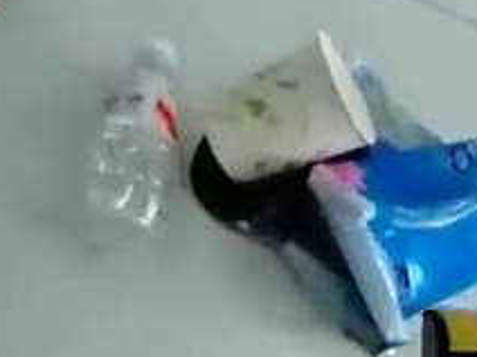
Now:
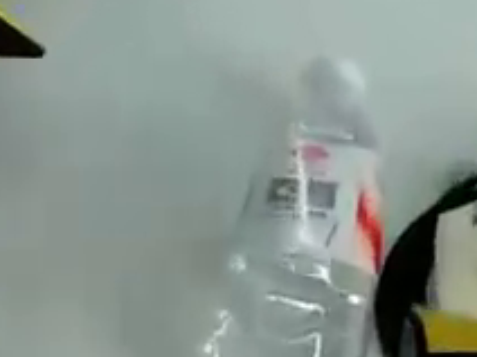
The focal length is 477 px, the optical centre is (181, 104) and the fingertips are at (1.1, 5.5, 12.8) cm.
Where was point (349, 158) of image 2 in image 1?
[153, 81]
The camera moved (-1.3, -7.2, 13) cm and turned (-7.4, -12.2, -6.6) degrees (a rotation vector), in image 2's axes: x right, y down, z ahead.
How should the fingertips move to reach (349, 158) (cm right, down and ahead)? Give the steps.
In image 1: (153, 81)
Lens distortion: small
With the camera's turn undone = (153, 81) rotated by (7.4, 12.2, 6.6) degrees = (262, 21)
Disparity in y = 21 - 158 = -137 px
Pixels from centre = 21 - 104 = -83 px
Depth = (focal length × move down - pixels from centre × move ahead) / disparity = (477 × (-7.2) - (-83) × 13) / (-137) = (-3434.4 - (-1079)) / (-137) = -2355.4 / (-137) = 17.2 cm
Right of the camera ≈ 6.4 cm
Down from the camera ≈ 2.0 cm
Offset = (right, down, depth) - fingertips = (6.4, 2.0, 17.2) - (1.1, 5.5, 12.8) = (5.3, -3.5, 4.4) cm
Is that point where the fingertips would close? no
